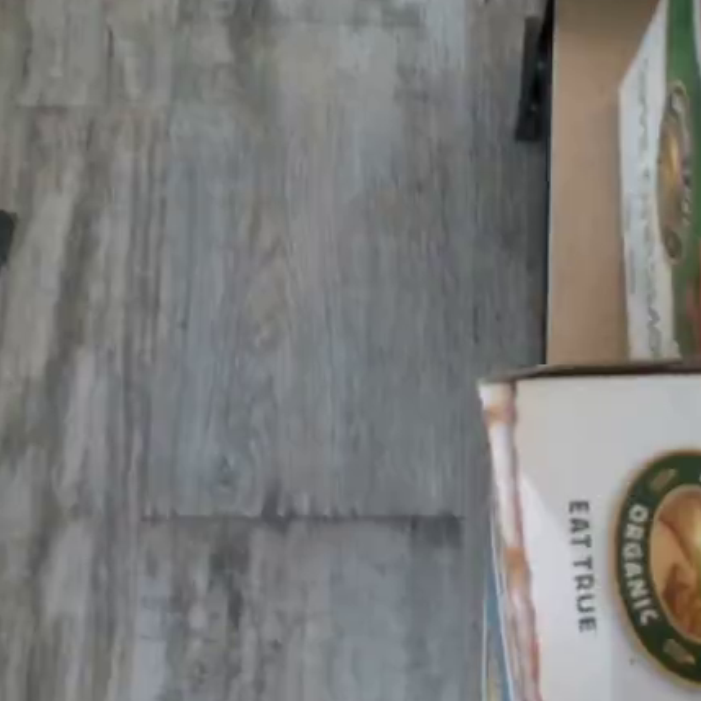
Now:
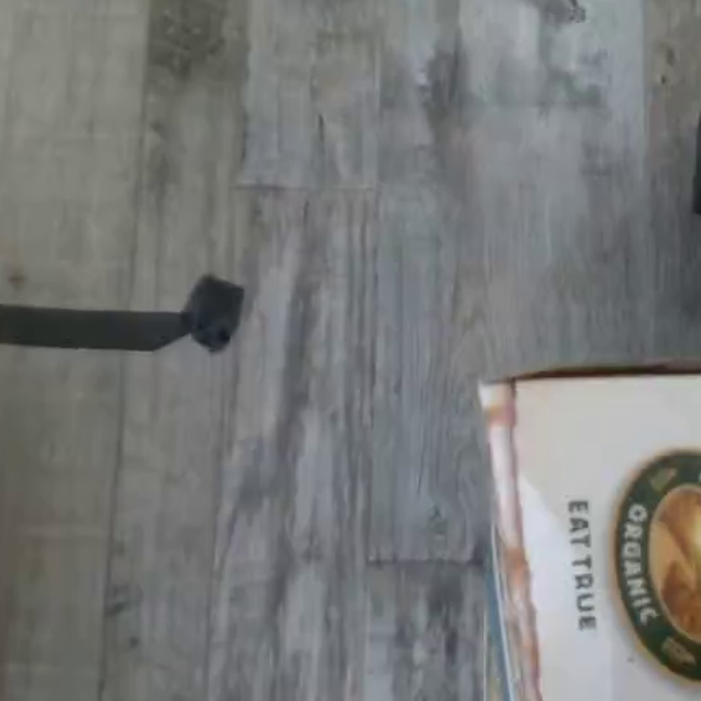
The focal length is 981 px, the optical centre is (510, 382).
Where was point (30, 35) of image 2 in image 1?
out of view
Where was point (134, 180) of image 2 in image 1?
out of view
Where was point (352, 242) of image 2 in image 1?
[139, 167]
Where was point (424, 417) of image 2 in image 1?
[213, 357]
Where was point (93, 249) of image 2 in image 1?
out of view
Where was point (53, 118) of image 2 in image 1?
out of view
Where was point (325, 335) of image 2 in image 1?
[105, 268]
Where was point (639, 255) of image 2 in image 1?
[458, 184]
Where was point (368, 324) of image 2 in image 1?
[154, 255]
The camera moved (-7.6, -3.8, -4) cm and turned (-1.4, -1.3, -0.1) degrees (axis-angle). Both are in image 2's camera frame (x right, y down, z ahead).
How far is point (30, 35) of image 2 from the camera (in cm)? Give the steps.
Match in image 1: out of view, so can't triangulate
Depth ≈ 49.1 cm
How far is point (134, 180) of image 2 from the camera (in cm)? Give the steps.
Match in image 1: out of view, so can't triangulate
Depth ≈ 48.1 cm
